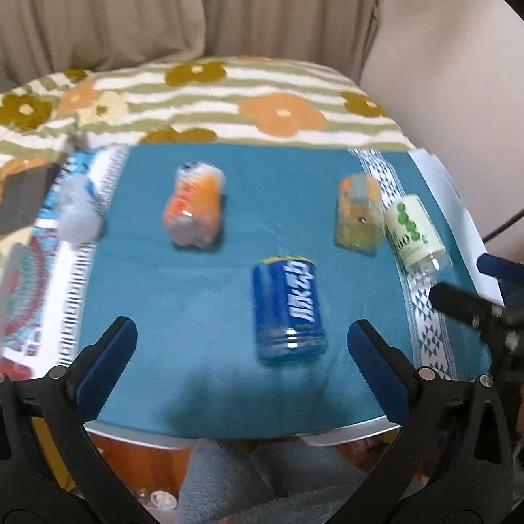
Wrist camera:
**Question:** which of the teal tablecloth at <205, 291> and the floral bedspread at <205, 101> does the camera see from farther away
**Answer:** floral bedspread

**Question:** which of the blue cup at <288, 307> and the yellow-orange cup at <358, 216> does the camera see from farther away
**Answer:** yellow-orange cup

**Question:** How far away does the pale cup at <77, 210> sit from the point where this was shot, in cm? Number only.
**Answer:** 23.6

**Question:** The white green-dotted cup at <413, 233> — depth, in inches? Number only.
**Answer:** 9.7

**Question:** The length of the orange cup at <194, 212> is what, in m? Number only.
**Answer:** 0.095

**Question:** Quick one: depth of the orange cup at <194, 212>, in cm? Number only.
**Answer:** 23.8

